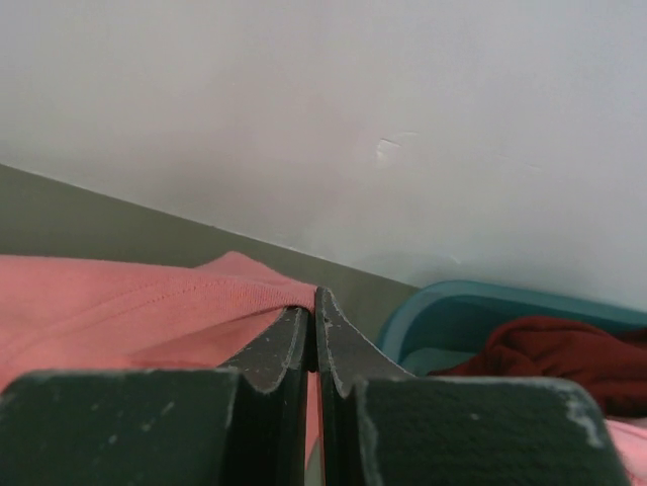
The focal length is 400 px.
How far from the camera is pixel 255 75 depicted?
0.741 feet

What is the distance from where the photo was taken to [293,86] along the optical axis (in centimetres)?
22.7

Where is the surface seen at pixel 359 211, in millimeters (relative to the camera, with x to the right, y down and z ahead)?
(29, -28, 318)

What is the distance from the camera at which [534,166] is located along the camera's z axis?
0.791ft

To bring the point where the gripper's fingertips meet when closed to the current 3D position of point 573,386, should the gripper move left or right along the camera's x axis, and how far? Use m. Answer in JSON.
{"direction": "right", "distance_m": 0.026}

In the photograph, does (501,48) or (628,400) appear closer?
(501,48)

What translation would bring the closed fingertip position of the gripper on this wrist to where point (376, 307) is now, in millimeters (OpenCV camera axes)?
(55, 39, 237)

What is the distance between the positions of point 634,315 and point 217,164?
1.259ft

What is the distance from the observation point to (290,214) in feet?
1.13

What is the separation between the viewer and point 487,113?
0.21 m

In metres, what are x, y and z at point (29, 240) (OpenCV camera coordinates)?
(-0.258, -0.005, 0.344)

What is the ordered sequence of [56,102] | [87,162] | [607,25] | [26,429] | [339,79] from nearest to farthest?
1. [26,429]
2. [607,25]
3. [339,79]
4. [56,102]
5. [87,162]

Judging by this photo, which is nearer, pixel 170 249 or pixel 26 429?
pixel 26 429

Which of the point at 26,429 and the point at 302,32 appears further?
the point at 302,32

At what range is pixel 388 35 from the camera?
0.19 meters

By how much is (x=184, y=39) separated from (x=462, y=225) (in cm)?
22.7

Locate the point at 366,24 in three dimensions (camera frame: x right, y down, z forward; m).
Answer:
(0.021, -0.105, 0.187)

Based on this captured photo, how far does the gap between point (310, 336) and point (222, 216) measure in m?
0.29

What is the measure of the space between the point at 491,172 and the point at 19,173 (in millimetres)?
414

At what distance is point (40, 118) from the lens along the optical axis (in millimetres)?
302

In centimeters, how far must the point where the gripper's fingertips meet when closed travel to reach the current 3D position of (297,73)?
13.6

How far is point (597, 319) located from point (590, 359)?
11.1cm

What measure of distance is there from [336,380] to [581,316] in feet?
1.11

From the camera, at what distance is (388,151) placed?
0.838 feet

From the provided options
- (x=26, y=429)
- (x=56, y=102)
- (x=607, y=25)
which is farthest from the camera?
(x=56, y=102)

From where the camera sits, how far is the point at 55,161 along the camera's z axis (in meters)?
0.35

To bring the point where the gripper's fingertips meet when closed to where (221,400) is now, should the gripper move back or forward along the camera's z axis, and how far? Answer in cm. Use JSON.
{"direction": "back", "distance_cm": 11.7}
